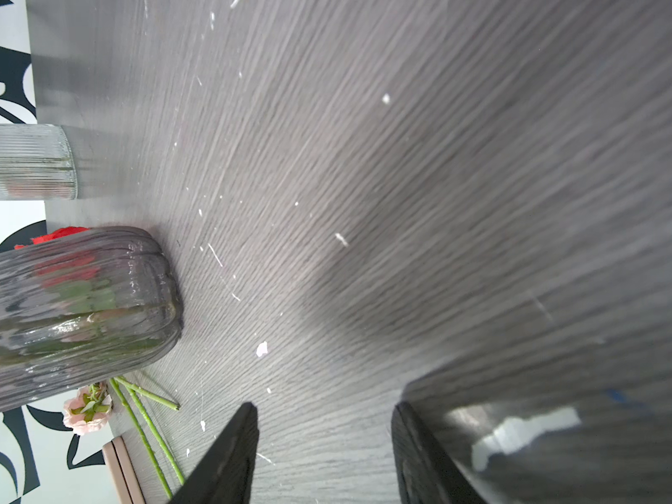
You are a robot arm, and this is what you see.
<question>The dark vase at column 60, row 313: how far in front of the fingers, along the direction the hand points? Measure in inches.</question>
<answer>2.8 in more.</answer>
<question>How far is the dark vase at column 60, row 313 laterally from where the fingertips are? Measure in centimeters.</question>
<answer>Roughly 15.5 cm left.</answer>
